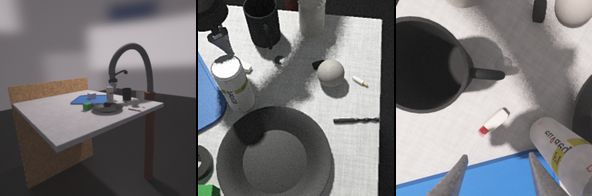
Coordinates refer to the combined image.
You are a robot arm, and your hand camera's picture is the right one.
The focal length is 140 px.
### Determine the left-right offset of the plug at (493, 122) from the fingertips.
Left 1.0 cm

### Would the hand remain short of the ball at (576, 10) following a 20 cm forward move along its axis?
No

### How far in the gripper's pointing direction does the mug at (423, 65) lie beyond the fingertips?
About 7.8 cm

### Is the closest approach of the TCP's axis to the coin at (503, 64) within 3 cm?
No

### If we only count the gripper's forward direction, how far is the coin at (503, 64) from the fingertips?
About 9.7 cm

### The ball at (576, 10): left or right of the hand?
Right

